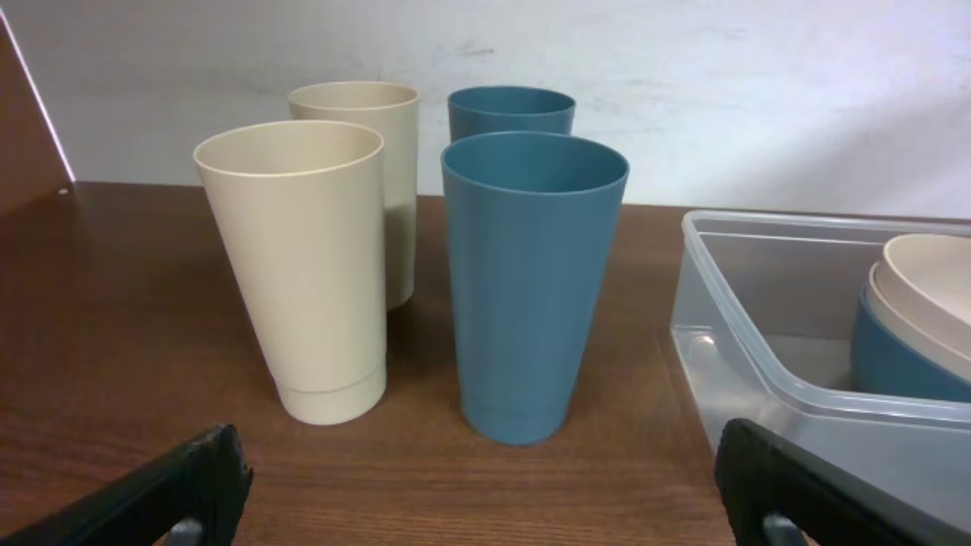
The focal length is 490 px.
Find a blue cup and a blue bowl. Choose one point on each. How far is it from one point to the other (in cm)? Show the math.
Blue cup: pixel (504, 244), depth ≈ 21.7 cm
Blue bowl: pixel (895, 372), depth ≈ 28.6 cm
Difference in the image plane ≈ 24.3 cm
Depth difference = 28.6 − 21.7 = 6.9 cm
Total distance = √(difference in the image plane² + depth difference²) = √(24.3² + 6.9²) = 25.3 cm
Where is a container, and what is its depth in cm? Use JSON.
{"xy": [774, 267], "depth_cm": 36.4}
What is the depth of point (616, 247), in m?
0.516
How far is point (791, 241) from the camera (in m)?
0.352
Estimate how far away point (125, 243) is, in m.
0.500
